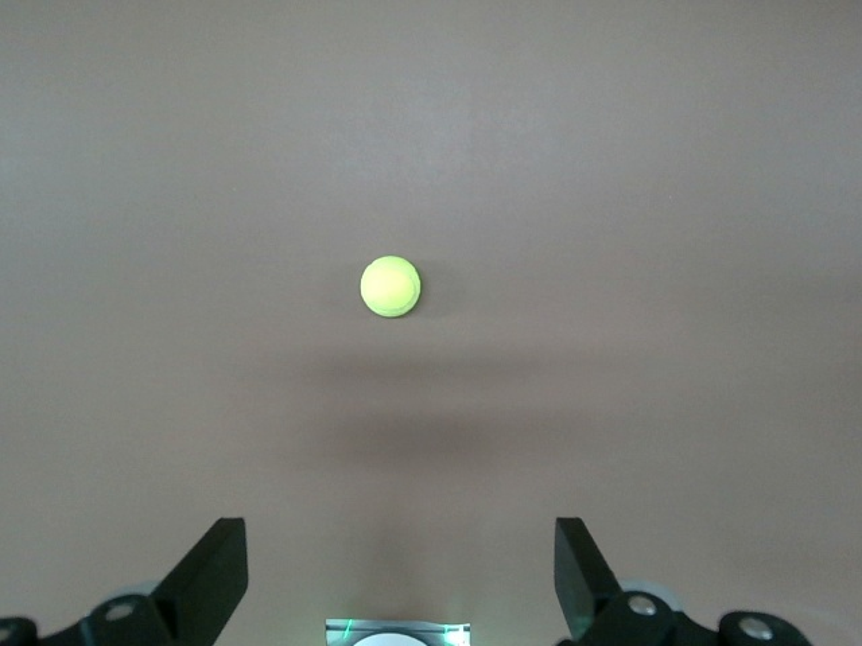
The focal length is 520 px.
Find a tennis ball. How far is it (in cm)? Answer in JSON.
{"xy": [391, 285], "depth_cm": 55.5}
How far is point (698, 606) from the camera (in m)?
0.669
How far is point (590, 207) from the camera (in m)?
0.583
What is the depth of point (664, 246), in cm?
58.8
